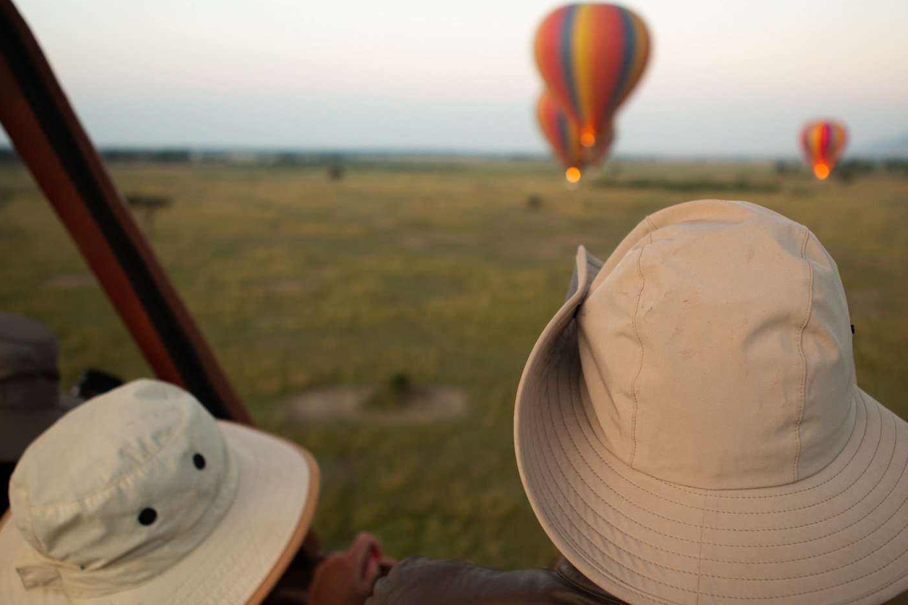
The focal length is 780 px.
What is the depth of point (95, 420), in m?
0.76
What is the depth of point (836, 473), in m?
0.57
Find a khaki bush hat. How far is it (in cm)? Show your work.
Position in the image: (724, 432)
Opposite edges: (578, 252), (882, 600)
Span in pixels = √((882 − 578)² + (600 − 252)²) = 462 px
Physical span ≈ 32.2 cm
Distance = focal length × physical span / span in pixels = 780 × 32.2 / 462 = 54.4 cm
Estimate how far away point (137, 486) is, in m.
0.73
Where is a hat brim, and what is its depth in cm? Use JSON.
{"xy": [735, 529], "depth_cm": 53.8}
